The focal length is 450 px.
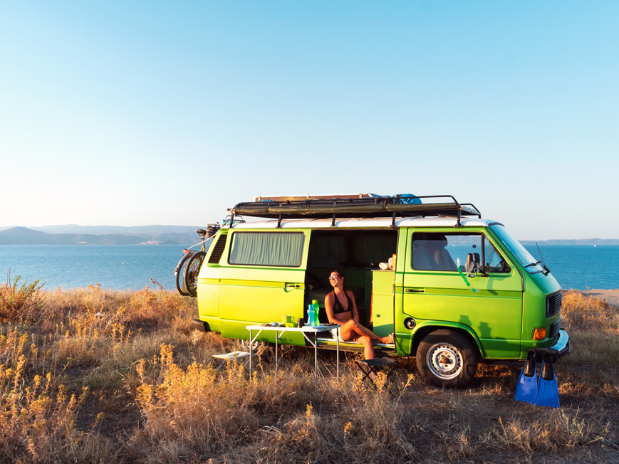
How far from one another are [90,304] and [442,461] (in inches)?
430

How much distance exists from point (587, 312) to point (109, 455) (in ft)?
41.5

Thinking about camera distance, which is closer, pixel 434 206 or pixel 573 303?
pixel 434 206

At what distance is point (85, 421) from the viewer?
5.14m

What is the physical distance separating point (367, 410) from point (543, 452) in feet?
5.56

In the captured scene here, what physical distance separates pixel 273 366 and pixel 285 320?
3.32ft

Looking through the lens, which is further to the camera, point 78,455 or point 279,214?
point 279,214

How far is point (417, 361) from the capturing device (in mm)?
6560

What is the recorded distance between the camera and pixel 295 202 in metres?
7.54

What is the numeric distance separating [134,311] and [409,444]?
359 inches

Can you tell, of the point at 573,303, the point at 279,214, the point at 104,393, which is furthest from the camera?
the point at 573,303

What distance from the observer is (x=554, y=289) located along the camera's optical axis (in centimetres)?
633

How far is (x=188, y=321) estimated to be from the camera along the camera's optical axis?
1047 centimetres

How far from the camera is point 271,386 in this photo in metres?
5.67

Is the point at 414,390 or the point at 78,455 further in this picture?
the point at 414,390

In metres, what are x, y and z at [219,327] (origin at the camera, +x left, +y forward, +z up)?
(1.58, 7.83, -1.66)

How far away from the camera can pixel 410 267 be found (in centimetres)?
665

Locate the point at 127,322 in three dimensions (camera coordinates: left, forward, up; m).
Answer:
(4.38, 10.70, -2.18)

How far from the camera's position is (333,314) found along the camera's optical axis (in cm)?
712

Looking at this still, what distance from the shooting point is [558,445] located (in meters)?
4.55

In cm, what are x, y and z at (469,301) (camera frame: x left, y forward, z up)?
(-218, 628, -95)

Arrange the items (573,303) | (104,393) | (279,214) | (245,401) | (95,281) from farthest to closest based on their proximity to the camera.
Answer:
1. (95,281)
2. (573,303)
3. (279,214)
4. (104,393)
5. (245,401)

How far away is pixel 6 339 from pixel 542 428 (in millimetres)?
8188
